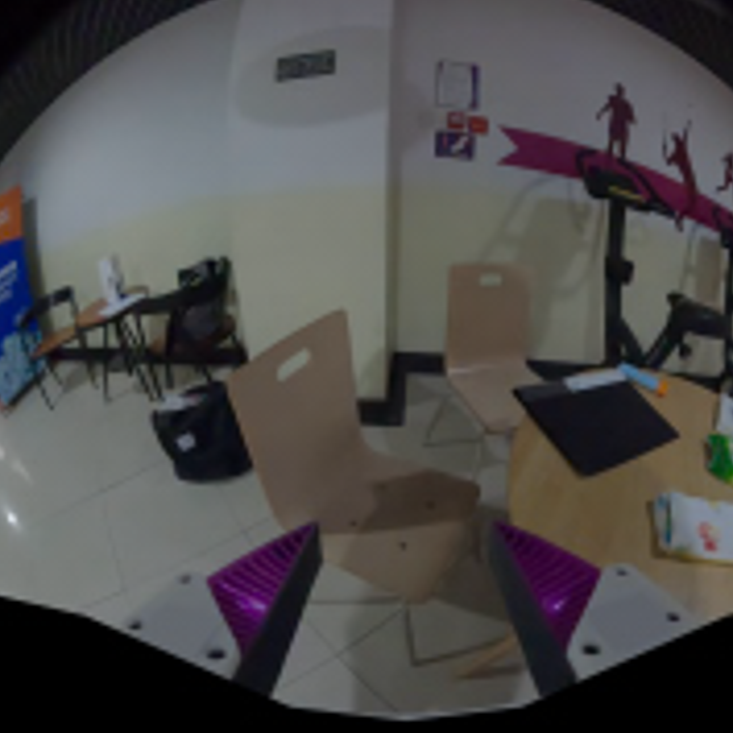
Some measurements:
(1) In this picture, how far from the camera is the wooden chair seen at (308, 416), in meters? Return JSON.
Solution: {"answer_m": 0.854}
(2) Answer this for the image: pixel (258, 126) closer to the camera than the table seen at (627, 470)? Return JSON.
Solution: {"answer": false}
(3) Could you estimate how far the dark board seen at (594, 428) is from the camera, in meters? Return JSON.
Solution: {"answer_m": 0.573}
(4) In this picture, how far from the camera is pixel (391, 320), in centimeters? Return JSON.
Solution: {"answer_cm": 185.9}
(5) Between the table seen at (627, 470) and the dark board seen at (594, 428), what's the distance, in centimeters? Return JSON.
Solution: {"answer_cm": 11.0}
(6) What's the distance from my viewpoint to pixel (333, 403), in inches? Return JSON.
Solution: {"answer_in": 36.5}
